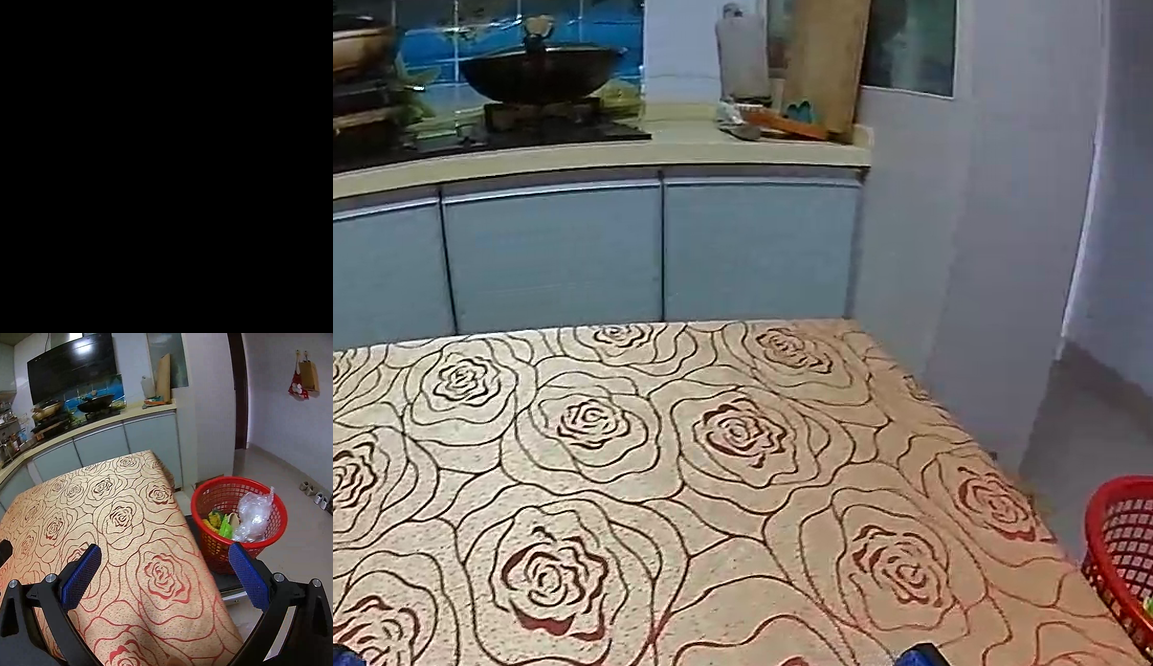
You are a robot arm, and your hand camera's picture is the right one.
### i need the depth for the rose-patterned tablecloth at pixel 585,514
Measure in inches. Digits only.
12.7

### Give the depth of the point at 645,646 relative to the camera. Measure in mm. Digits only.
245

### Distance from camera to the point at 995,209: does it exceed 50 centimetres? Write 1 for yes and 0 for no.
1

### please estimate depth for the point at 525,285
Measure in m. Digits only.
1.034

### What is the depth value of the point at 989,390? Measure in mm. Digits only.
1138

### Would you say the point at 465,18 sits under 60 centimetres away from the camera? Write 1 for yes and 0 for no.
0

